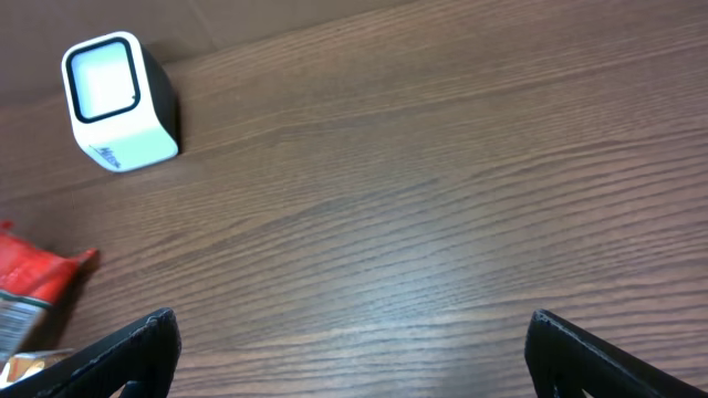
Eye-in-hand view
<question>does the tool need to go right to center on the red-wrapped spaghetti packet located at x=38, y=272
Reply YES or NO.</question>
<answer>NO</answer>
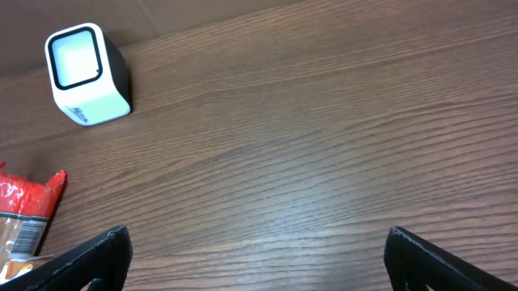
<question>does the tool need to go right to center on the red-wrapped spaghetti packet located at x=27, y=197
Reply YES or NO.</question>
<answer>NO</answer>
